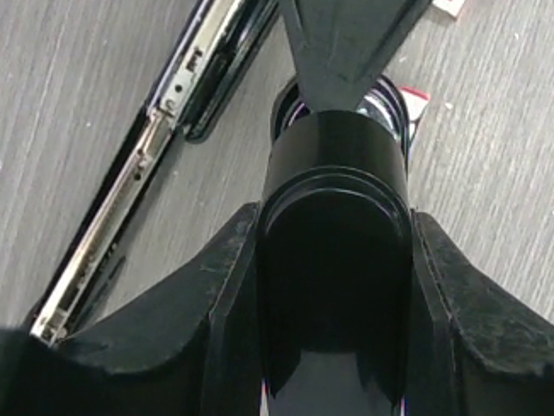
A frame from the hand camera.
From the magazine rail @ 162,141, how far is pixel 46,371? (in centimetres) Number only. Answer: 29.7
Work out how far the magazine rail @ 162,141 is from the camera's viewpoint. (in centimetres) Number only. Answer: 33.1
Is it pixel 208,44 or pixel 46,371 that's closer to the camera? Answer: pixel 46,371
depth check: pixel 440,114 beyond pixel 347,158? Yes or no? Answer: Yes
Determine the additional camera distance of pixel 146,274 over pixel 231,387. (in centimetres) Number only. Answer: 28.5
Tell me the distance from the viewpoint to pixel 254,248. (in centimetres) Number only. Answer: 11.7
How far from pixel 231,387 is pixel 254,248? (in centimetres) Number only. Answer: 3.7
